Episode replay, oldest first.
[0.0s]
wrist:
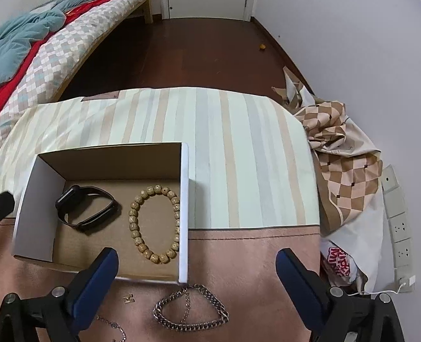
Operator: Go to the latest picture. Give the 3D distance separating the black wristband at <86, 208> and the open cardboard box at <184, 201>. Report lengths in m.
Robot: 0.145 m.
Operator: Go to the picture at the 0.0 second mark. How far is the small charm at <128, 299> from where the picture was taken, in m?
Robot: 0.162 m.
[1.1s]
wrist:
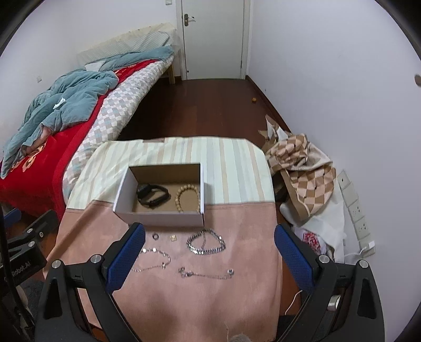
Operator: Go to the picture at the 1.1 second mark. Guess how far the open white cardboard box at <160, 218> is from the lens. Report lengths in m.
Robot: 0.294 m.
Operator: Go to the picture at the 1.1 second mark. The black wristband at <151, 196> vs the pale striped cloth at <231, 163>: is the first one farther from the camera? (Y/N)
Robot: N.
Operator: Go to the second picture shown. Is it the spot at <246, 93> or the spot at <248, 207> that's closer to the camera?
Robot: The spot at <248, 207>.
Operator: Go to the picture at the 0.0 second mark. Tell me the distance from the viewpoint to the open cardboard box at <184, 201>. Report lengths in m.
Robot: 0.148 m.
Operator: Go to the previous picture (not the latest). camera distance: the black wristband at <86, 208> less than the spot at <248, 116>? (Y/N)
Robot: Y.
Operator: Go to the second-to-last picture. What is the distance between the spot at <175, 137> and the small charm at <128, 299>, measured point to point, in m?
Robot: 0.210 m.
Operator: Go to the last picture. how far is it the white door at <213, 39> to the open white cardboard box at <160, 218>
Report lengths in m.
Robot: 2.275 m.
